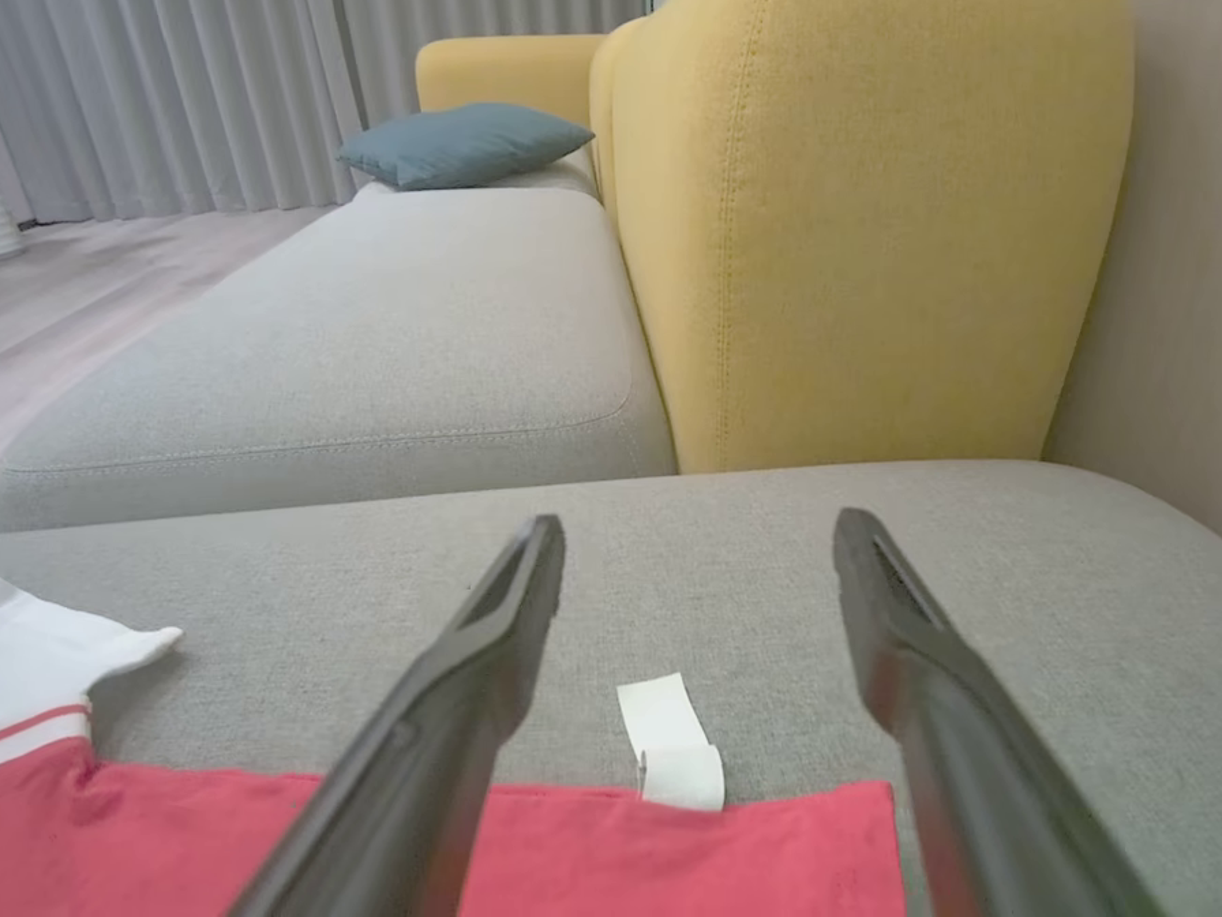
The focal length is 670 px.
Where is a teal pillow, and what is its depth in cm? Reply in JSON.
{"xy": [473, 143], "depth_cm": 147.0}
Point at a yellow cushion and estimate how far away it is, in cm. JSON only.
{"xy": [873, 96], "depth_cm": 39.7}
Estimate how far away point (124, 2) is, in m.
2.747
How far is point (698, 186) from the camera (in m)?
0.450
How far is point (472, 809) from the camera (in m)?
0.073
